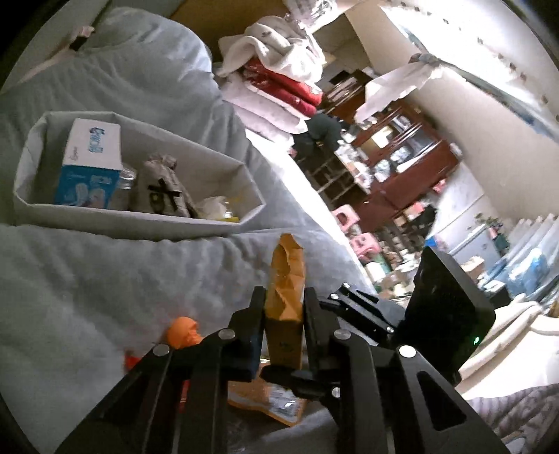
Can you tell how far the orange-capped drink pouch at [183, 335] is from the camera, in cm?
That's 16 cm.
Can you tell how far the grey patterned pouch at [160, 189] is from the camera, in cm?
That's 22 cm.
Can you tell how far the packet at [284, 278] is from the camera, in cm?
That's 11 cm.
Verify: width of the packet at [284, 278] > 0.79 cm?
Yes
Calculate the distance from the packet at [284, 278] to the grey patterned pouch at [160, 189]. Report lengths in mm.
192 mm
